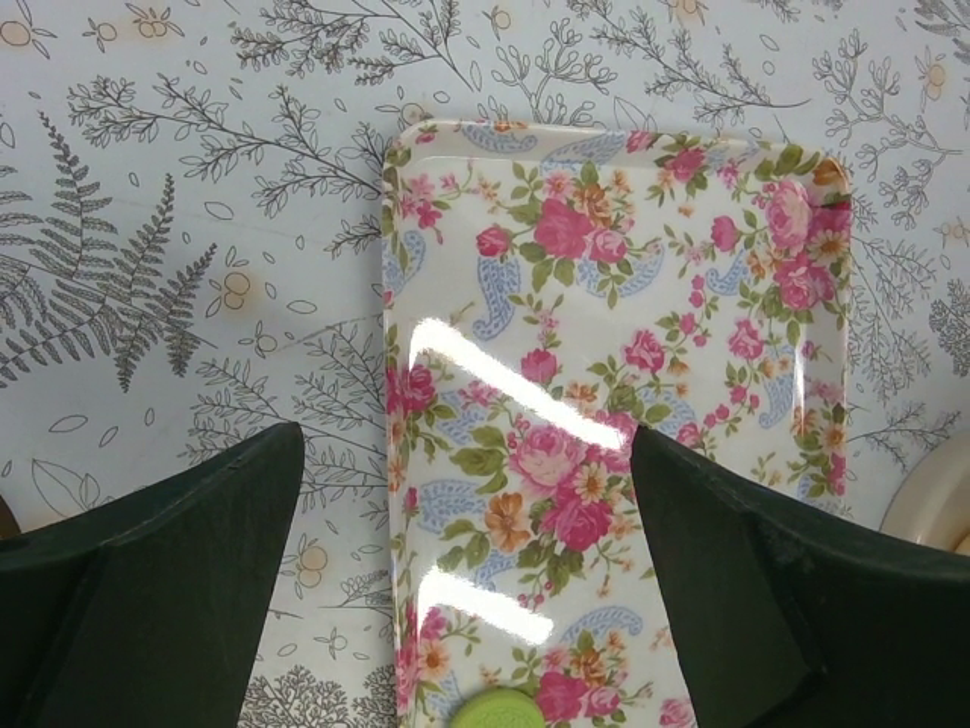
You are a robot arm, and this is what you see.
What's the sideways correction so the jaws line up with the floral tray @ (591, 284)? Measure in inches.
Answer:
2.0 inches right.
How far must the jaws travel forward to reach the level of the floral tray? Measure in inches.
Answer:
About 4.2 inches.
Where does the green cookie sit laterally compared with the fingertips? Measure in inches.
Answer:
0.6 inches right.
